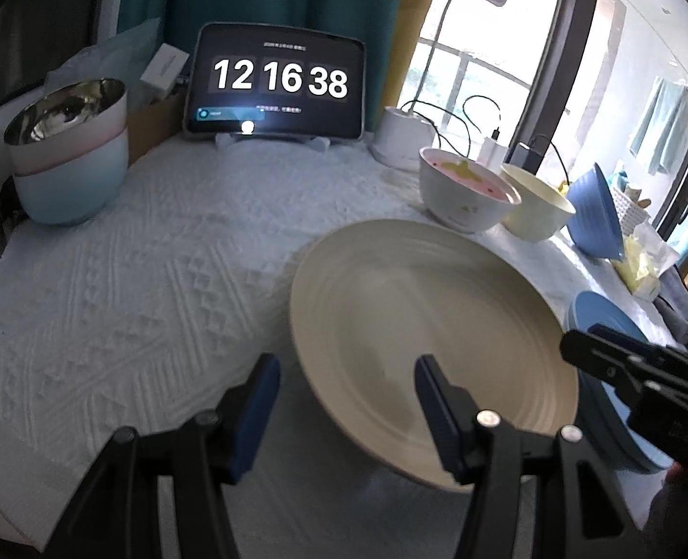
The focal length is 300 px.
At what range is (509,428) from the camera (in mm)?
67

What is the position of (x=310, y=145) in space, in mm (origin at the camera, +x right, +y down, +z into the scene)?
(-46, -181, 371)

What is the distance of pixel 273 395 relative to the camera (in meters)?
0.104

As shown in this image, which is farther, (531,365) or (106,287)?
(531,365)

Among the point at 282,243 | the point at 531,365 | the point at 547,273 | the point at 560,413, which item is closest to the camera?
the point at 560,413

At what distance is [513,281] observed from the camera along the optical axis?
210 millimetres

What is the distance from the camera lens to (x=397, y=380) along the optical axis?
0.489 feet

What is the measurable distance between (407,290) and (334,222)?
0.088 meters

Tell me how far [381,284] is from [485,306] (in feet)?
0.275

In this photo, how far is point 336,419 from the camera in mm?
101

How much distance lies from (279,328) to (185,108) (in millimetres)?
323

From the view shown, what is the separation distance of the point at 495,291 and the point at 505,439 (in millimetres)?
171

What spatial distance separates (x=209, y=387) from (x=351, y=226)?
134 mm

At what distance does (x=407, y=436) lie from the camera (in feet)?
0.408

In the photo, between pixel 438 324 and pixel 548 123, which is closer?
pixel 438 324

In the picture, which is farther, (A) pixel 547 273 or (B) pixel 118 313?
(A) pixel 547 273

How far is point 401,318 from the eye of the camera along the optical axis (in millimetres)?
182

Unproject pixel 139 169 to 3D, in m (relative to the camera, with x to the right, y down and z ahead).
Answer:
(-0.224, -0.122, 0.252)

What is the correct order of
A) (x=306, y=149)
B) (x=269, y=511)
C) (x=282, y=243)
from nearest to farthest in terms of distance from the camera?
(x=269, y=511) < (x=282, y=243) < (x=306, y=149)

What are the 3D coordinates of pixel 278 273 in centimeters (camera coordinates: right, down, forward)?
(-4.3, -0.4, 18.9)

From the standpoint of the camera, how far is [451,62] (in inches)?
57.74

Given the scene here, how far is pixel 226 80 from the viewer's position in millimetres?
301

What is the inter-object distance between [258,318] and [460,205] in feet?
0.666
